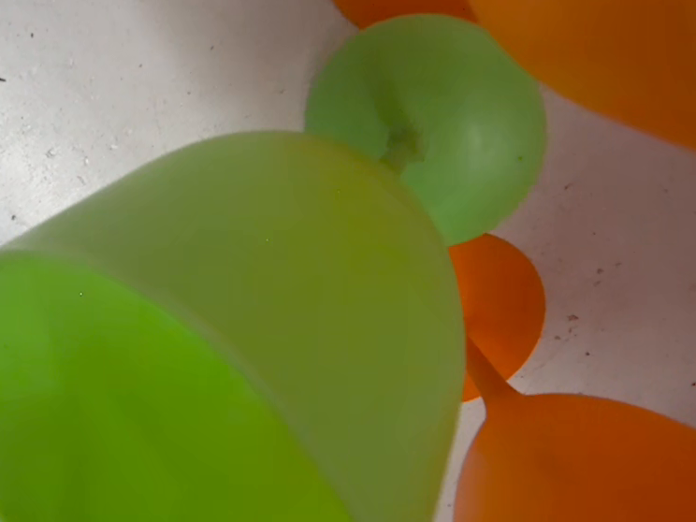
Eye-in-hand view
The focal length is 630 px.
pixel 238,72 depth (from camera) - 0.225 meters
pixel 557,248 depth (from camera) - 0.286 meters
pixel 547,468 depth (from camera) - 0.174 meters
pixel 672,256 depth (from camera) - 0.299 meters
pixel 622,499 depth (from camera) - 0.161 meters
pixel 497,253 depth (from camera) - 0.279 meters
